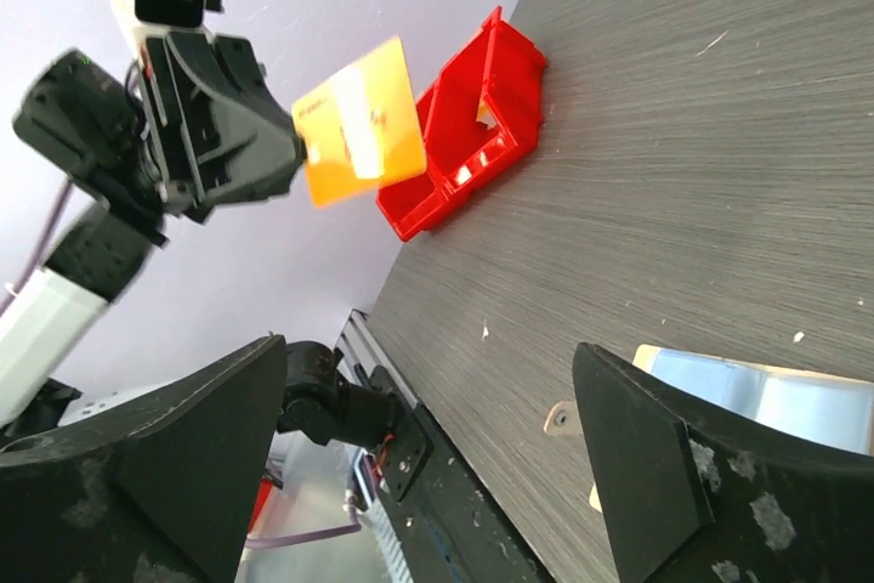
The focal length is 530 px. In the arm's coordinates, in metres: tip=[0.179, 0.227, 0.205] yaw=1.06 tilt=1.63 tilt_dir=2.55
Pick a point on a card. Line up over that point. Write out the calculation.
Card: pixel (355, 115)
Spot straight below the gripper: (800, 509)
Error right in the picture ≈ -0.013 m
Error up in the picture ≈ 0.129 m
Picture right, in the arm's axes = (cos(yaw), sin(yaw)) = (cos(1.06), sin(1.06)) = (0.489, 0.872)
Picture up, in the arm's axes = (-sin(yaw), cos(yaw)) = (-0.872, 0.489)
Move = error right × picture right + error up × picture up = -0.013 × (0.489, 0.872) + 0.129 × (-0.872, 0.489) = (-0.119, 0.052) m
New position = tip + move = (0.179, 0.227) + (-0.119, 0.052) = (0.060, 0.279) m
Length of the move = √((-0.119)² + 0.052²) = 0.130 m
Already lined up (within 0.02 m)? 0.130 ≥ 0.02, so no
